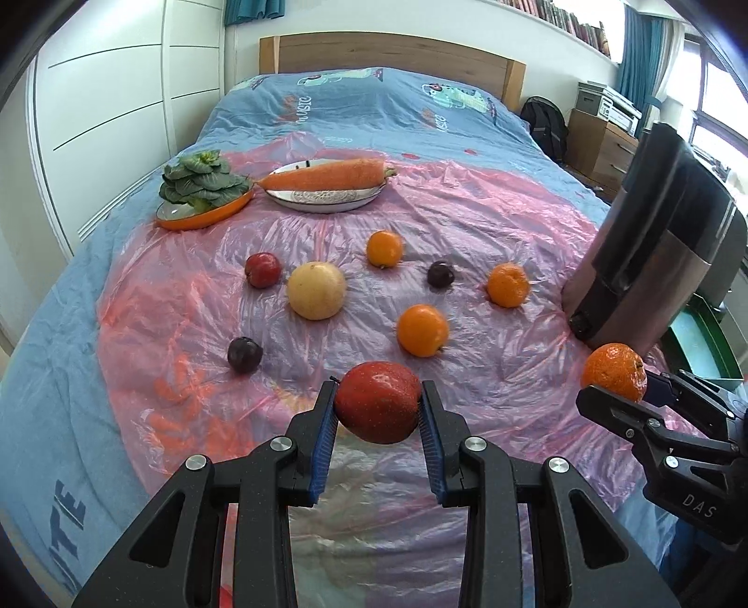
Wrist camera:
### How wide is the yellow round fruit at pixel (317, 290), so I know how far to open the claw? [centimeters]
5.0

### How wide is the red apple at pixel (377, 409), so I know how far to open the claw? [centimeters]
3.1

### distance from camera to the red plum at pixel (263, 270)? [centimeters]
24.9

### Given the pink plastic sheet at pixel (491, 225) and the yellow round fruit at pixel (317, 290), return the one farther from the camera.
pink plastic sheet

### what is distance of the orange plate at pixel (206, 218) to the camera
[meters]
0.328

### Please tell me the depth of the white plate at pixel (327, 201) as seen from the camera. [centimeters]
36.8

